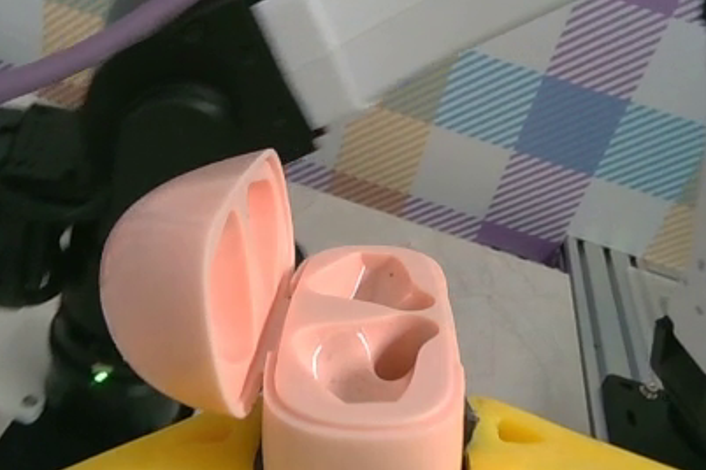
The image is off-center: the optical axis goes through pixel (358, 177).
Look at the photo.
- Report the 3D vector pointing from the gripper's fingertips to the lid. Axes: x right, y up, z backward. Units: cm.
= (-1.6, 2.8, 2.9)
